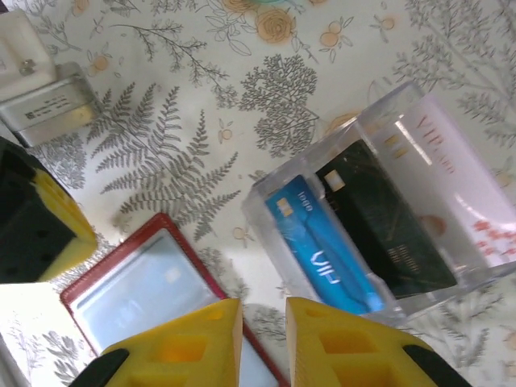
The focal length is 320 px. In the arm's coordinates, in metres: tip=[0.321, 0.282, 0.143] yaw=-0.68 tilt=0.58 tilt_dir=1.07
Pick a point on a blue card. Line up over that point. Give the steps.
Blue card: pixel (325, 257)
Going straight down, the gripper lands at: (283, 267)
Offset right in the image ~ 0.026 m
Offset up in the image ~ 0.009 m
Image right, in the arm's axes = (cos(yaw), sin(yaw)) = (cos(-0.68), sin(-0.68)) = (0.778, -0.629)
Image up, in the arm's axes = (-sin(yaw), cos(yaw)) = (0.629, 0.778)
Move = offset right * image right + offset up * image up = 0.026 * (0.778, -0.629) + 0.009 * (0.629, 0.778) = (0.026, -0.009) m
Goal = tip + move = (0.321, 0.282) + (0.026, -0.009) = (0.347, 0.273) m
Length of the move = sqrt(0.026**2 + (-0.009)**2) = 0.028 m
Lined up before the move (within 0.02 m)? 0.028 >= 0.02, so no
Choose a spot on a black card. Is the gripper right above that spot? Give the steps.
Black card: pixel (389, 237)
Going straight down, the gripper lands at: (283, 267)
Offset right in the image ~ 0.059 m
Offset up in the image ~ 0.021 m
Image right, in the arm's axes = (cos(yaw), sin(yaw)) = (cos(-0.68), sin(-0.68)) = (0.778, -0.629)
Image up, in the arm's axes = (-sin(yaw), cos(yaw)) = (0.629, 0.778)
Move = offset right * image right + offset up * image up = 0.059 * (0.778, -0.629) + 0.021 * (0.629, 0.778) = (0.059, -0.021) m
Goal = tip + move = (0.321, 0.282) + (0.059, -0.021) = (0.380, 0.261) m
Length of the move = sqrt(0.059**2 + (-0.021)**2) = 0.063 m
Lined up (within 0.02 m)? 0.063 >= 0.02, so no
